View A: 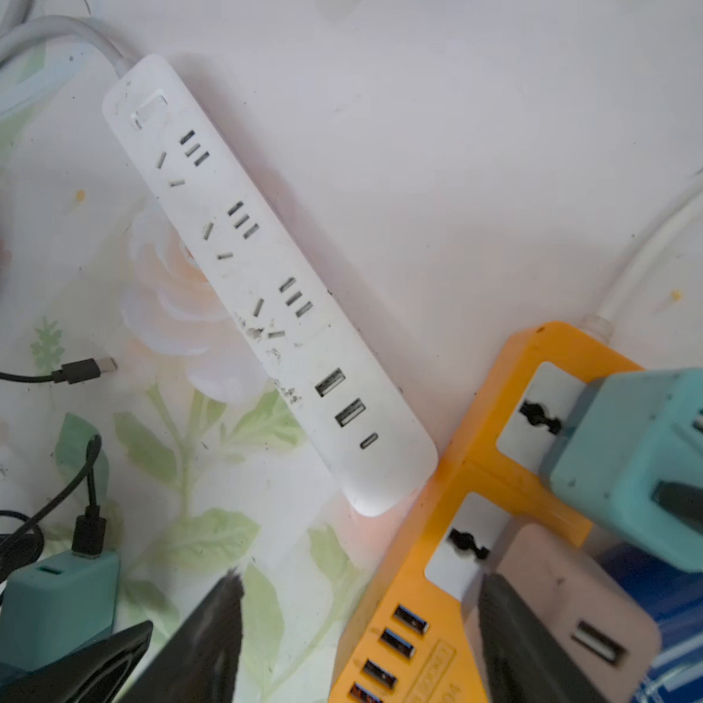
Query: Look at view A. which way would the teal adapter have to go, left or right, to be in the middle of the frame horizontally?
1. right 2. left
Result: 2
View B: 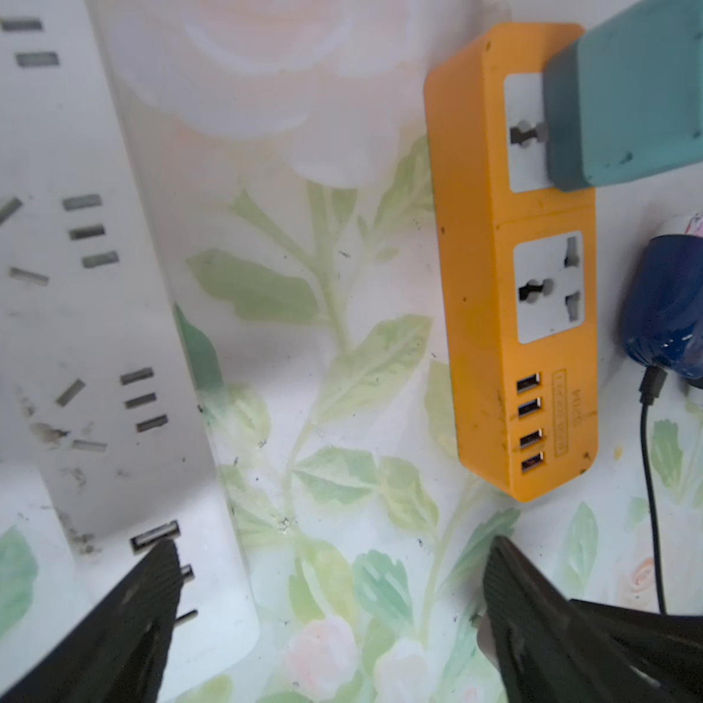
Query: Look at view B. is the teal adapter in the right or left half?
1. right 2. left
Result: 1
